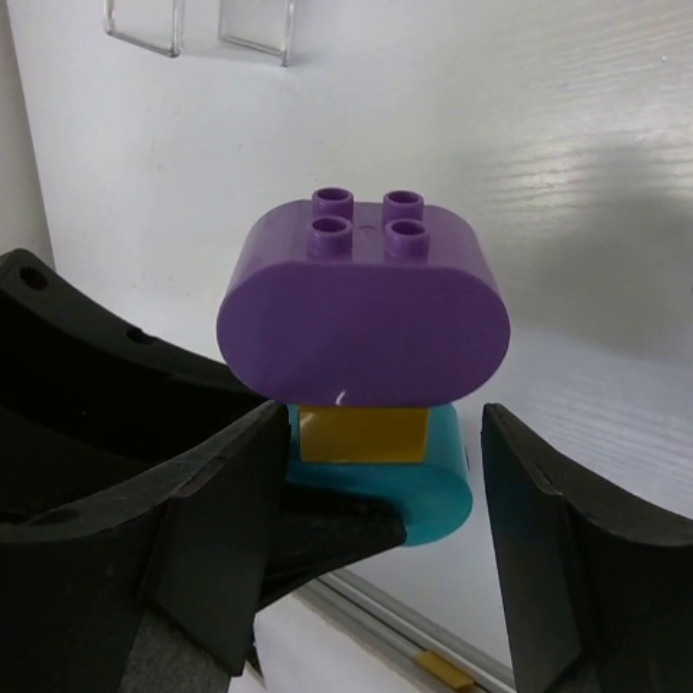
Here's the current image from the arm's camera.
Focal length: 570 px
From the camera's viewpoint, the closer of the purple brick @ (361,303) and the yellow brick @ (337,433) is the purple brick.
For the purple brick @ (361,303), the width is 5.4 centimeters.
